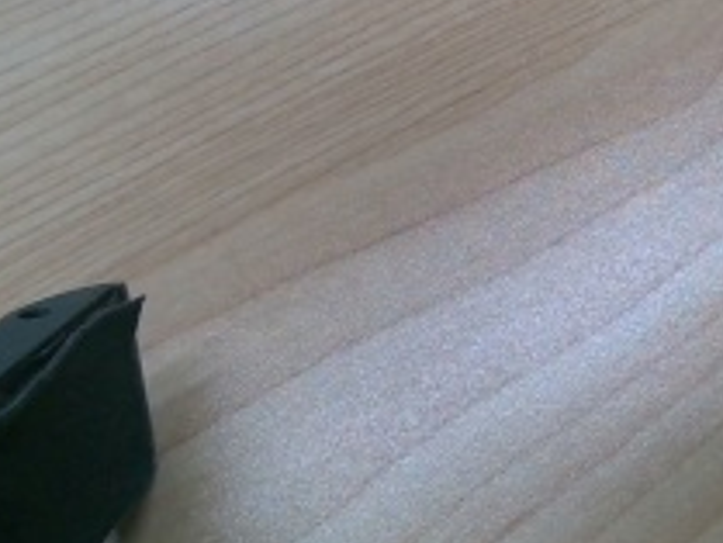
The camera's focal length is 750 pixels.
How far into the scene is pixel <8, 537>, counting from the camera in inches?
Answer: 2.6 in
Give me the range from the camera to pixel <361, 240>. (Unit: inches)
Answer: 4.3 in
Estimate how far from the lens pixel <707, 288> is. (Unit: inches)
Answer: 4.0 in
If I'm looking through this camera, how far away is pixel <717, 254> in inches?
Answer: 4.0 in
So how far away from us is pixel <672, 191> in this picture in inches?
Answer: 4.3 in
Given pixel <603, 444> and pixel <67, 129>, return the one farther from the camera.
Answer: pixel <67, 129>
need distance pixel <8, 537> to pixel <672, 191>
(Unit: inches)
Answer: 3.7 in
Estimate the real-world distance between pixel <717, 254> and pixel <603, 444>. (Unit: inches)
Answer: 1.3 in
